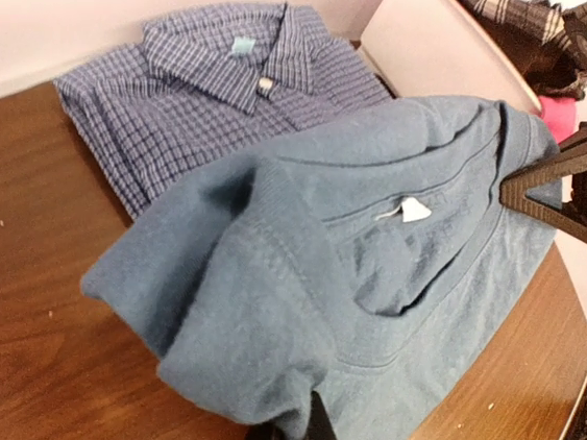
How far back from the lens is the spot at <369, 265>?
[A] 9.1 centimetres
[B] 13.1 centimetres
B
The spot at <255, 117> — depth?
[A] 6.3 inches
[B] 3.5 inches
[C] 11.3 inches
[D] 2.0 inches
C
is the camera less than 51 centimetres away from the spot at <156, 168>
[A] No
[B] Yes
B
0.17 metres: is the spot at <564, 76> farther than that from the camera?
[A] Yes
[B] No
A
